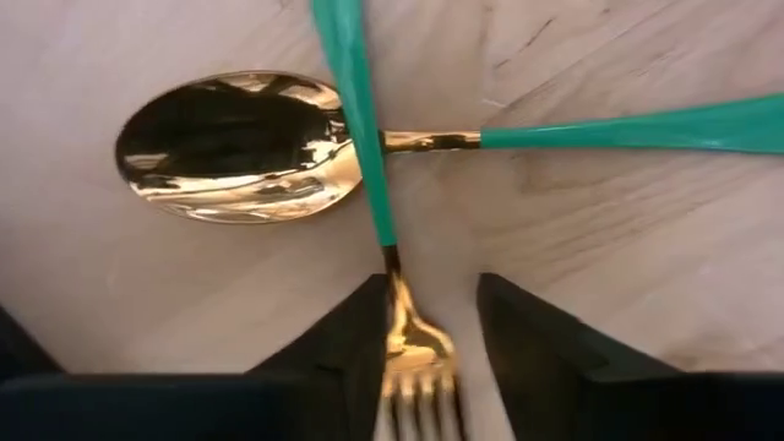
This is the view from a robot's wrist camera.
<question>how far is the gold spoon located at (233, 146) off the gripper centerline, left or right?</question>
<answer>Left: 1.8 inches</answer>
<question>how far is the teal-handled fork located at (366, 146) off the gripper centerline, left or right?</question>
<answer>Left: 0.6 inches</answer>
